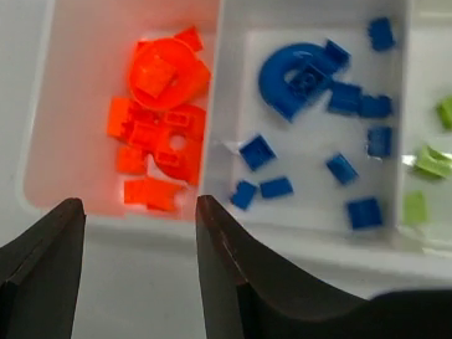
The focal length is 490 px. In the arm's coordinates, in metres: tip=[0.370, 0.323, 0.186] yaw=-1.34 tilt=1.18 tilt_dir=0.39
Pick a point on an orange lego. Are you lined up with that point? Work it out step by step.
Orange lego: at (131, 159)
Going straight down, the gripper lands at: (244, 242)
Offset right in the picture ≈ -0.066 m
Offset up in the picture ≈ 0.052 m
Picture right, in the arm's axes = (cos(yaw), sin(yaw)) = (cos(-1.34), sin(-1.34)) = (0.229, -0.973)
Picture up, in the arm's axes = (-sin(yaw), cos(yaw)) = (0.973, 0.229)
Move = offset right × picture right + offset up × picture up = -0.066 × (0.229, -0.973) + 0.052 × (0.973, 0.229) = (0.035, 0.076) m
Target = tip + move = (0.370, 0.323) + (0.035, 0.076) = (0.405, 0.399) m
Length of the move = √(0.035² + 0.076²) = 0.084 m
Lined up (within 0.02 m)? 0.084 ≥ 0.02, so no
